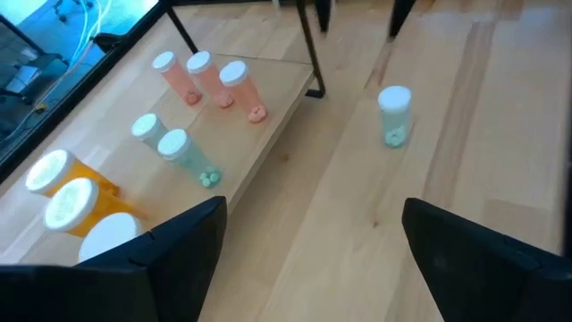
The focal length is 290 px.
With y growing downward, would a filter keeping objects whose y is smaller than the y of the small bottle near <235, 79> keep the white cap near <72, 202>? No
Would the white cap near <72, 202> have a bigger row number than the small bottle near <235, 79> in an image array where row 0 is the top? Yes
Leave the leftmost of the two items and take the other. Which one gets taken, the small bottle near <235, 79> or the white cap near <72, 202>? The small bottle
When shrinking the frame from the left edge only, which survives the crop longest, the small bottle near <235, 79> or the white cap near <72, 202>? The small bottle
